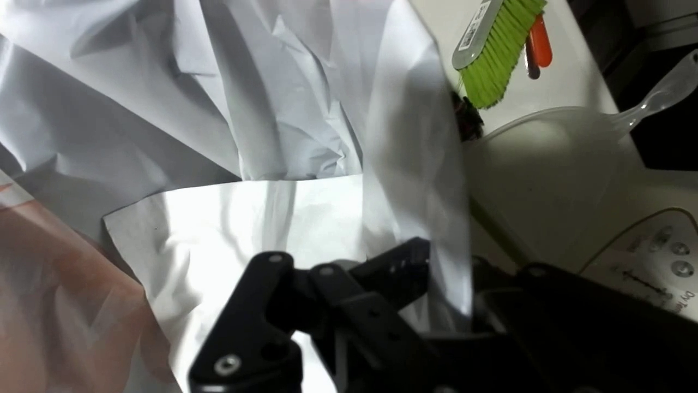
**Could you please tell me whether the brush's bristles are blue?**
No, they're green.

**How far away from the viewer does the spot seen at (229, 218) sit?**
Approx. 0.316 m.

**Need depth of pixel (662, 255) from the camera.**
Approx. 0.497 m.

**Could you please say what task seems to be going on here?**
The gripper seems to be handling a white plastic bag or liner.

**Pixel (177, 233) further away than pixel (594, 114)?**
No.

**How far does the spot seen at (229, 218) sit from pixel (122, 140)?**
Approx. 0.098 m.

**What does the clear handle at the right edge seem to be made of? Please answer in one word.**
Plastic

